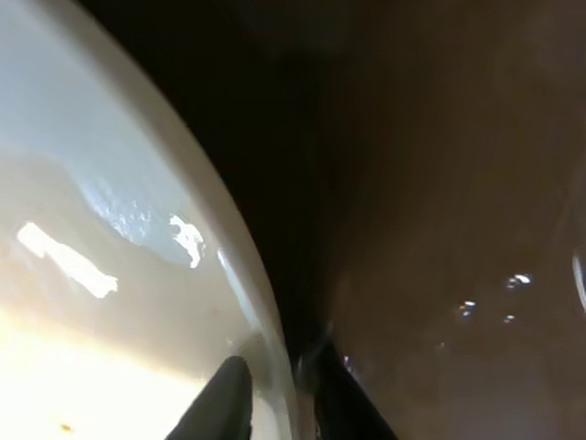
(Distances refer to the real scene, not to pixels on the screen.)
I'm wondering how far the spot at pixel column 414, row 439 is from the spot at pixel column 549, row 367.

33 mm.

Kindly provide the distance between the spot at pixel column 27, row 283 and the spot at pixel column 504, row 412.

100 mm.

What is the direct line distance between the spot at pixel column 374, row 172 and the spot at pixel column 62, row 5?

52 mm.

